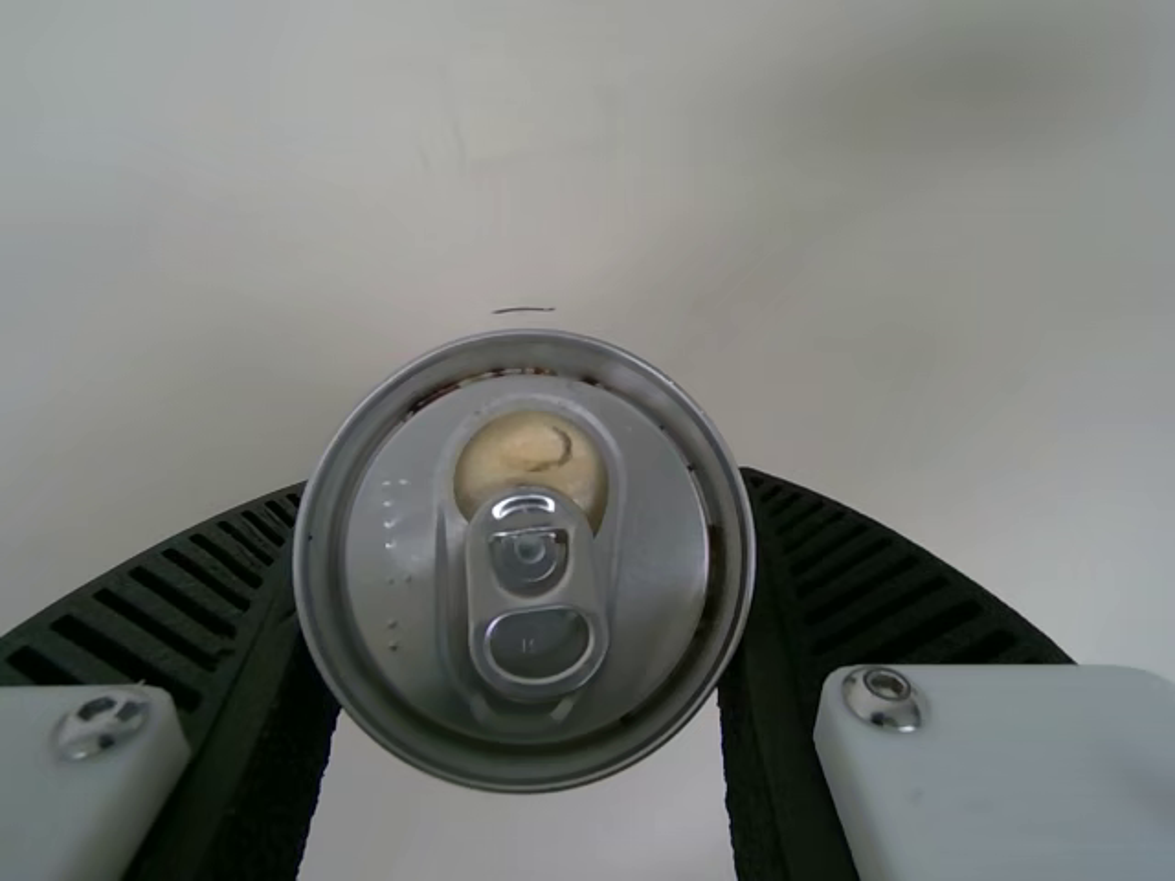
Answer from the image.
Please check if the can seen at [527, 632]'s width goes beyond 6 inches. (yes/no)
no
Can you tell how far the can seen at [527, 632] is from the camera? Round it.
9 centimetres
